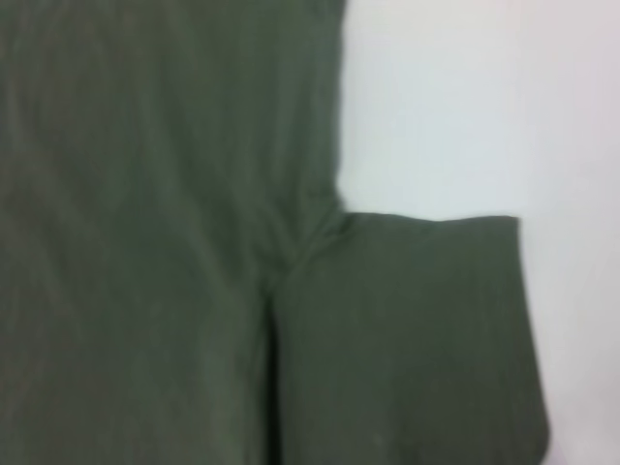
**Question:** Which one's further back, the spot at <173, 29> or the spot at <400, 193>?
**Answer:** spot at <173, 29>

**Question:** Which one's further back, the spot at <49, 337> or the spot at <15, 91>?
**Answer:** spot at <15, 91>

**Question:** Which one's further back, the spot at <435, 322> or the spot at <243, 151>?
**Answer:** spot at <243, 151>

**Question:** What distance separates the spot at <494, 106> from the camera? Give it in mm.
**Answer:** 292

**Question:** Give me the direct distance from the spot at <49, 337> to the spot at <15, 91>. Give it in mm.
**Answer:** 188

